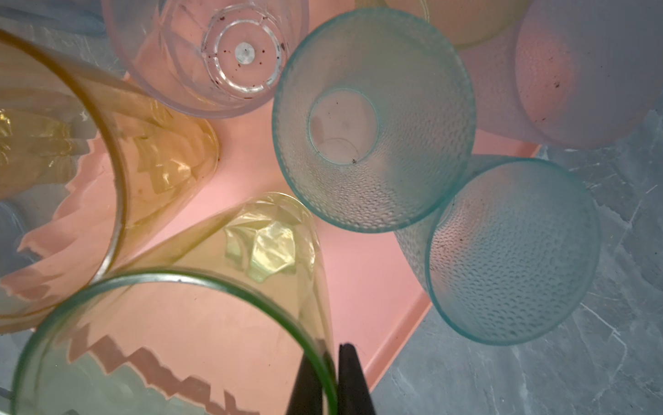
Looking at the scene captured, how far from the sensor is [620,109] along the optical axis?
13.9 cm

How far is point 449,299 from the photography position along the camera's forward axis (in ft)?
0.442

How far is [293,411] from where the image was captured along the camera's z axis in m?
0.072

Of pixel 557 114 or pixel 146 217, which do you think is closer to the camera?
pixel 146 217

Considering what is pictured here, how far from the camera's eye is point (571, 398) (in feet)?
0.990

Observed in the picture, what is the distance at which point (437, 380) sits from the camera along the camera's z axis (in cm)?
28.6

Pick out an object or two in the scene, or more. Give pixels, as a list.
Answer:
- pinkish glass (593, 52)
- tall green glass (175, 370)

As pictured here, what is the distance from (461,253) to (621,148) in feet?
0.764

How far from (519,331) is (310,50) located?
144 mm

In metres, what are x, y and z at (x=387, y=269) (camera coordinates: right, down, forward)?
(0.046, 0.046, 0.255)

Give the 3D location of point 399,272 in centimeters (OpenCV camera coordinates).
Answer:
(5.6, 4.9, 25.6)

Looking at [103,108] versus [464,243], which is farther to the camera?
[464,243]

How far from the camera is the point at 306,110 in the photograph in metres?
0.113

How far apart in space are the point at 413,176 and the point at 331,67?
50mm

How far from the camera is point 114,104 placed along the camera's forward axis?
0.316 ft

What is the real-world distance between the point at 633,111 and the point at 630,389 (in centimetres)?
30.3

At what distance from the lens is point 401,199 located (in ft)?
0.405
